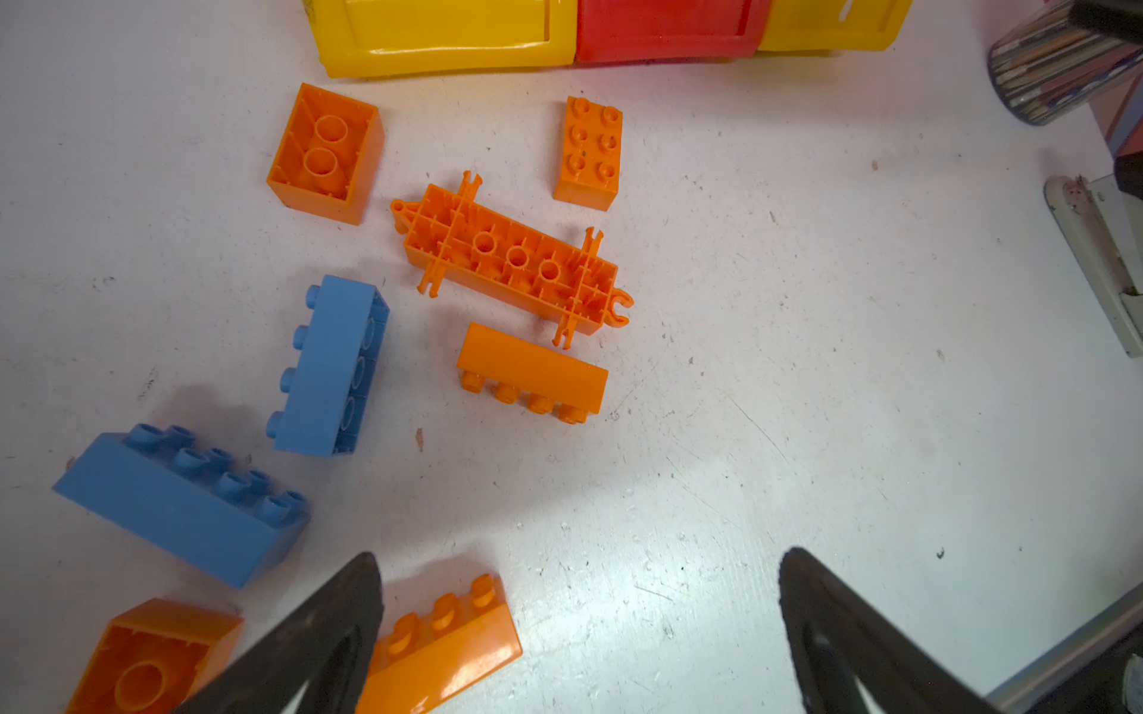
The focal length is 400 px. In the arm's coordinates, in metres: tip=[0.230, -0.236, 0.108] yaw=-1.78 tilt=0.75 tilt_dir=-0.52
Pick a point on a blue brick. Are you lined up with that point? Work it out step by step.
Blue brick: pixel (212, 514)
Where the gripper would land, going straight down: (512, 520)
Gap right in the picture ≈ -0.105 m
Gap up in the picture ≈ 0.010 m
Picture right, in the arm's axes = (cos(yaw), sin(yaw)) = (cos(-1.78), sin(-1.78)) = (-0.208, -0.978)
Picture up, in the arm's axes = (-sin(yaw), cos(yaw)) = (0.978, -0.208)
Move = gap right × picture right + gap up × picture up = -0.105 × (-0.208, -0.978) + 0.010 × (0.978, -0.208) = (0.032, 0.101) m
New position = tip + move = (0.230, -0.236) + (0.032, 0.101) = (0.262, -0.135) m
Length of the move = √(0.032² + 0.101²) = 0.106 m
Lined up (within 0.02 m)? 0.106 ≥ 0.02, so no
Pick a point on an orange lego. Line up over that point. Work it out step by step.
Orange lego: pixel (327, 159)
Where the gripper would land, going straight down: (512, 520)
Gap right in the picture ≈ -0.090 m
Gap up in the picture ≈ 0.149 m
Picture right, in the arm's axes = (cos(yaw), sin(yaw)) = (cos(-1.78), sin(-1.78)) = (-0.208, -0.978)
Picture up, in the arm's axes = (-sin(yaw), cos(yaw)) = (0.978, -0.208)
Move = gap right × picture right + gap up × picture up = -0.090 × (-0.208, -0.978) + 0.149 × (0.978, -0.208) = (0.164, 0.057) m
New position = tip + move = (0.230, -0.236) + (0.164, 0.057) = (0.394, -0.179) m
Length of the move = √(0.164² + 0.057²) = 0.174 m
Lined up to begin with (within 0.02 m)? 0.174 ≥ 0.02, so no
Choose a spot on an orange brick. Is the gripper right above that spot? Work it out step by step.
Orange brick: pixel (593, 125)
Where the gripper would land, going straight down: (512, 520)
Gap right in the picture ≈ 0.034 m
Gap up in the picture ≈ 0.189 m
Picture right, in the arm's axes = (cos(yaw), sin(yaw)) = (cos(-1.78), sin(-1.78)) = (-0.208, -0.978)
Picture up, in the arm's axes = (-sin(yaw), cos(yaw)) = (0.978, -0.208)
Move = gap right × picture right + gap up × picture up = 0.034 × (-0.208, -0.978) + 0.189 × (0.978, -0.208) = (0.178, -0.073) m
New position = tip + move = (0.230, -0.236) + (0.178, -0.073) = (0.408, -0.309) m
Length of the move = √(0.178² + (-0.073)²) = 0.192 m
Lined up (within 0.02 m)? 0.192 ≥ 0.02, so no
